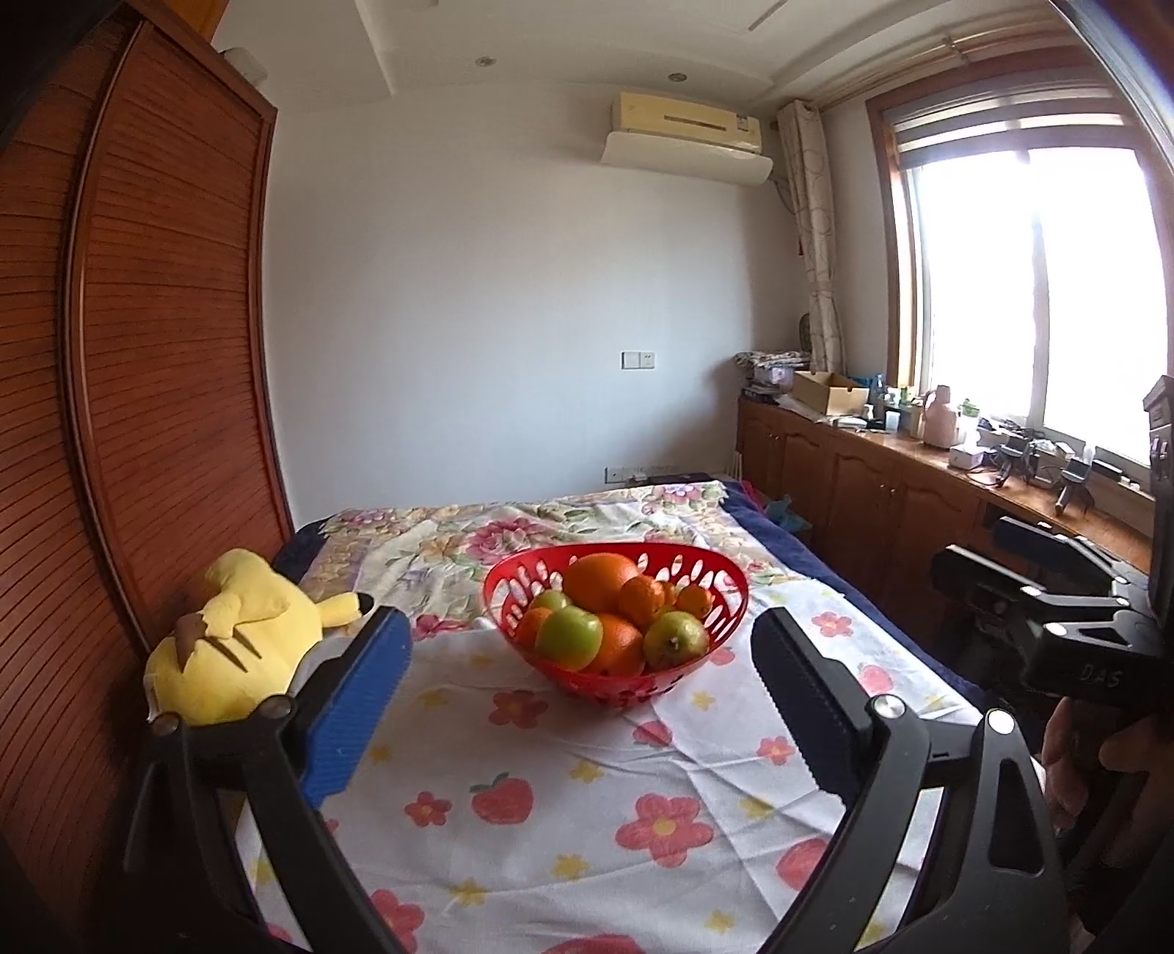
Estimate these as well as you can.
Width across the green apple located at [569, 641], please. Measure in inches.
1.8
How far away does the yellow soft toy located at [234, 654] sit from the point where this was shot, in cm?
47.1
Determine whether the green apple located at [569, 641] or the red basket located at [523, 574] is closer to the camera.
green apple
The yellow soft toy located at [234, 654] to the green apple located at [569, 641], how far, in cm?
53.1
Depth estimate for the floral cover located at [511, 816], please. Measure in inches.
10.4
